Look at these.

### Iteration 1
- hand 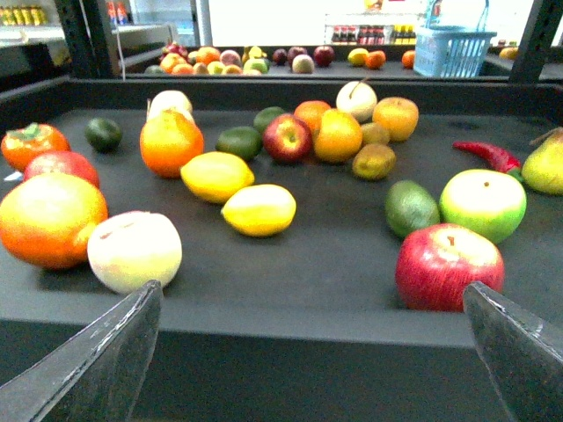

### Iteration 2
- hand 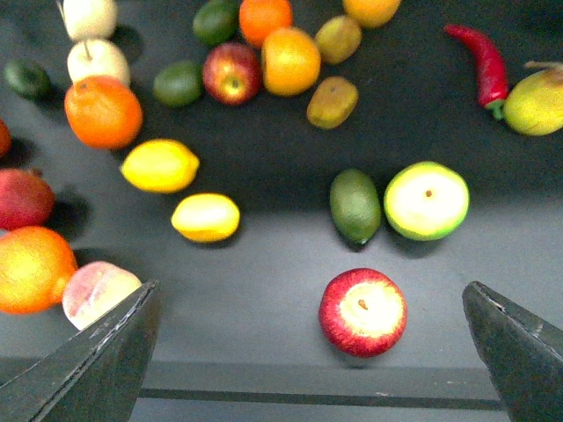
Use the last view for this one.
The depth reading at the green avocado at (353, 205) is 0.37 metres.
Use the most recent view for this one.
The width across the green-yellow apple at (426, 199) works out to 0.09 metres.
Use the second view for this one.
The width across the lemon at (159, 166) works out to 0.08 metres.
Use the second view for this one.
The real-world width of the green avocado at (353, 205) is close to 0.05 metres.
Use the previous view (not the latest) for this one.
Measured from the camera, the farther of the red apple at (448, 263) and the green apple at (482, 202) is the green apple.
